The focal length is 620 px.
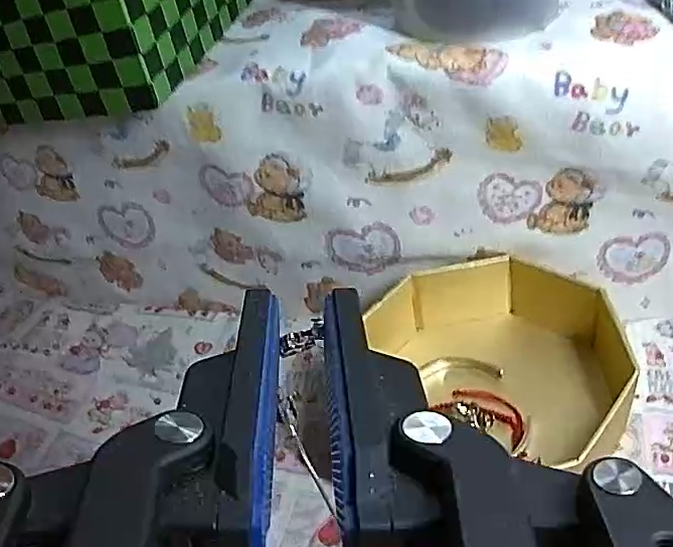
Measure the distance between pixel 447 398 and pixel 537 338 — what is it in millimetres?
55

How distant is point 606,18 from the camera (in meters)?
0.228

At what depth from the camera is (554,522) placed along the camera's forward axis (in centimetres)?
7.2

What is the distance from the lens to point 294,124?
0.258m

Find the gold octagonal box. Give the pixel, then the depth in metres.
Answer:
(572, 325), 0.281 metres

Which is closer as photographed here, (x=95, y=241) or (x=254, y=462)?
(x=254, y=462)

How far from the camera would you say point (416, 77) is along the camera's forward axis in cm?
23.2

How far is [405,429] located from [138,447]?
0.036 metres

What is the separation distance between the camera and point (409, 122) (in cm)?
24.7

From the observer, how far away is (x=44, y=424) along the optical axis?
0.977 feet

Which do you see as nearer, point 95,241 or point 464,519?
point 464,519

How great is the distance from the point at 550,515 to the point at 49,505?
6.4 cm

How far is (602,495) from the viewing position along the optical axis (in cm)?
7.0

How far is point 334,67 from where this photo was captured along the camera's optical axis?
241mm

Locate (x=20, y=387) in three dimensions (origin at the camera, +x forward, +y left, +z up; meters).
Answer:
(0.318, 0.177, -0.073)

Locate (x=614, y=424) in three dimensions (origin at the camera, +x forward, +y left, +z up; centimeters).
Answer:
(21.5, -10.5, -6.2)

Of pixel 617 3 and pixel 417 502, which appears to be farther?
pixel 617 3

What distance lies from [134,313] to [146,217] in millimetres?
71
